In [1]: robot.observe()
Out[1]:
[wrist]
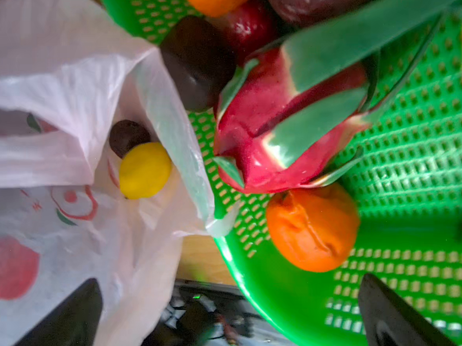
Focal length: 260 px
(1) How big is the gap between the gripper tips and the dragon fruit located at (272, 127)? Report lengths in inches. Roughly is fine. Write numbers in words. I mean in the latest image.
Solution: Three inches
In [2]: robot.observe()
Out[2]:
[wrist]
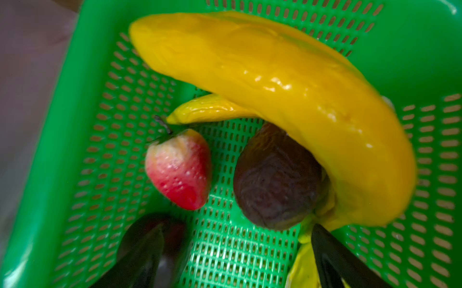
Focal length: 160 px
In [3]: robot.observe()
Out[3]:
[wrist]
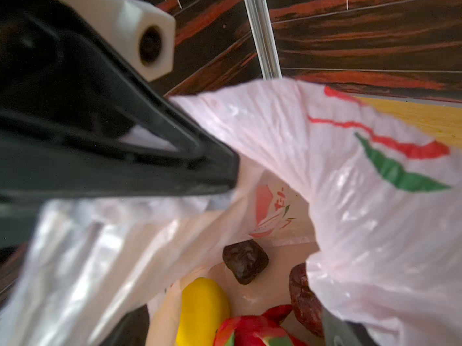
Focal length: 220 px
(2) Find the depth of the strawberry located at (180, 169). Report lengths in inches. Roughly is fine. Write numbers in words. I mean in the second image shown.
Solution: Five inches
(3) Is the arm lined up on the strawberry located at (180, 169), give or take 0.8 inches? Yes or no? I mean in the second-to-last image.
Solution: No
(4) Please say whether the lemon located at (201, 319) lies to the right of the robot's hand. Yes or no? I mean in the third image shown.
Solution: No
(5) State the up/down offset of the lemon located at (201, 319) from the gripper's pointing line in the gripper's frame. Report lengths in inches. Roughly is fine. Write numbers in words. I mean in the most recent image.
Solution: Six inches down
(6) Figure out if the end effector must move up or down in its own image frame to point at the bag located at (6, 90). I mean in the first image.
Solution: Up
